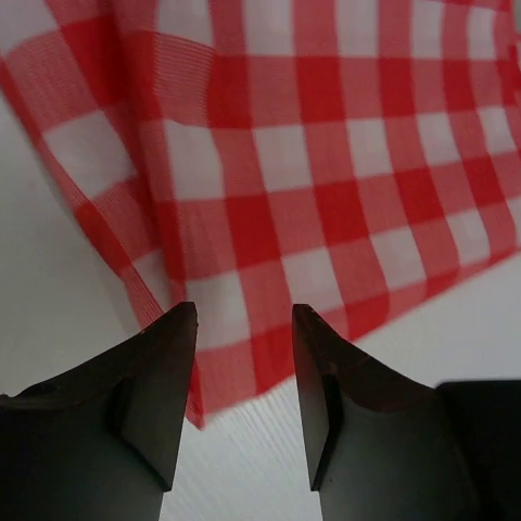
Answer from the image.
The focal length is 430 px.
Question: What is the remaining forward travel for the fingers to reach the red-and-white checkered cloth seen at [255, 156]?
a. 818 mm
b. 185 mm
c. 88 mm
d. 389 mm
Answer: c

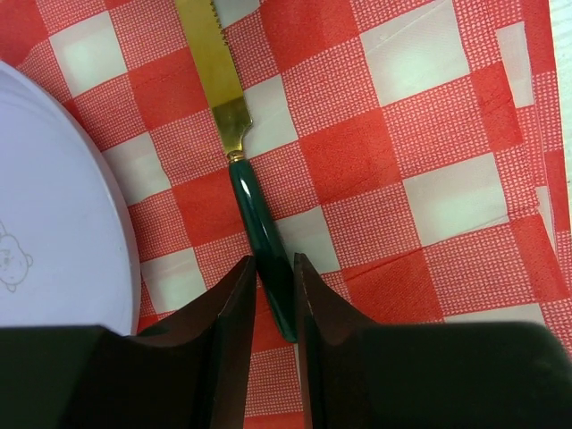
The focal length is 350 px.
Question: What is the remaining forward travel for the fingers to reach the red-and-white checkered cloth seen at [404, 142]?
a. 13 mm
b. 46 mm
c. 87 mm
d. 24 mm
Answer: d

